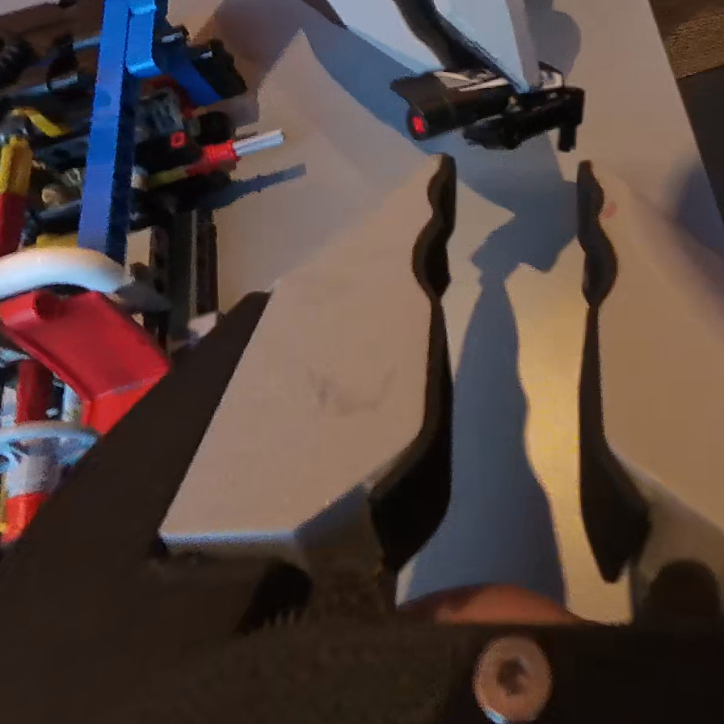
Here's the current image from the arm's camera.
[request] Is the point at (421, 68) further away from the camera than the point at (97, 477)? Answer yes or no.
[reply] Yes
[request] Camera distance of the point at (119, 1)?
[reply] 20.3 cm
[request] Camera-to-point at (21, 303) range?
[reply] 16.0 cm
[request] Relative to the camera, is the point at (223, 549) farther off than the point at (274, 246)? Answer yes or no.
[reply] No
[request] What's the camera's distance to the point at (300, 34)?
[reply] 24.1 cm
